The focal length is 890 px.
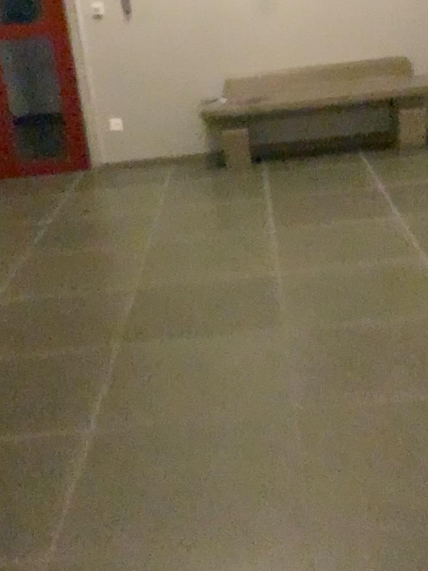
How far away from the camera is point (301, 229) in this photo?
476 centimetres

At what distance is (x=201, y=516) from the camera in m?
2.44

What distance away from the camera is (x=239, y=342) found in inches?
138

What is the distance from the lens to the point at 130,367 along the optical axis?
3.40m

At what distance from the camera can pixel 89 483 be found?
266cm

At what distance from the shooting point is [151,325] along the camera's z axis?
377cm

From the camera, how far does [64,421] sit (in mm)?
3055

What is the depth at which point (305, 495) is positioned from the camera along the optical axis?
97.6 inches

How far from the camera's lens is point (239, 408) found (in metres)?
3.01
